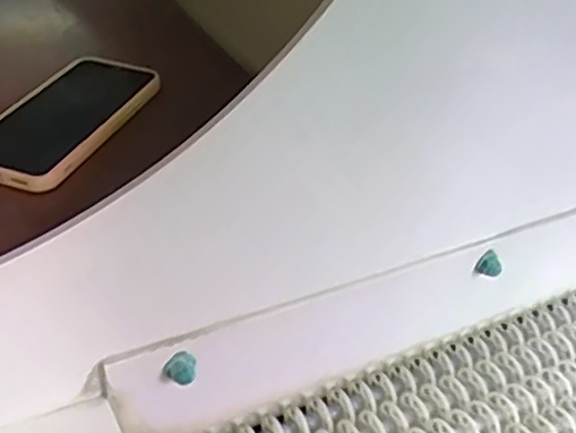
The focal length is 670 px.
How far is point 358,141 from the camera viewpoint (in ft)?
4.378

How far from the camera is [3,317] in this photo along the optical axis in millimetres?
422

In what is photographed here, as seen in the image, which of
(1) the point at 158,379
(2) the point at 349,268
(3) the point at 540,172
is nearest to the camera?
(1) the point at 158,379

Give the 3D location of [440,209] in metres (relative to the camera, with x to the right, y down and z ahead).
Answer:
(0.306, -0.015, 1.347)

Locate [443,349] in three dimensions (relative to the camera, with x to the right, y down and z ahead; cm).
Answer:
(16.1, 13.8, 69.7)

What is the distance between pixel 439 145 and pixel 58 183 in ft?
2.787

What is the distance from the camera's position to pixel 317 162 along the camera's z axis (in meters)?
1.515

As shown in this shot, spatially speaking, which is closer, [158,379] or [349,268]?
[158,379]

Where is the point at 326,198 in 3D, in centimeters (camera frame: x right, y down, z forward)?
(9.3, -4.2, 161.7)

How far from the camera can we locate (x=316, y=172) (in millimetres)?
1555

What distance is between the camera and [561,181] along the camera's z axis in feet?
3.276

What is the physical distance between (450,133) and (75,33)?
2.190 ft

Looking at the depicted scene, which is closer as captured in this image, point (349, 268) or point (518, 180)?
point (518, 180)

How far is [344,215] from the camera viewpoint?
5.334 ft

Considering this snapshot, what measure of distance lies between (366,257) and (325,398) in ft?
3.515

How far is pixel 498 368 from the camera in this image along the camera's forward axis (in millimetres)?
684

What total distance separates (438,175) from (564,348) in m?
0.590

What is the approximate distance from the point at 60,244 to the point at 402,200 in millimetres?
1081

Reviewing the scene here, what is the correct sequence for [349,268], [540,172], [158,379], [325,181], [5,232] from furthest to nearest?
[349,268] > [325,181] > [540,172] > [158,379] > [5,232]

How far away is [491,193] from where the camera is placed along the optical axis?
117.2 cm

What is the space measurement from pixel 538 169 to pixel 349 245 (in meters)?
0.739

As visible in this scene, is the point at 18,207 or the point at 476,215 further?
the point at 476,215

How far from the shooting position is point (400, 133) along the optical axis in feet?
4.015
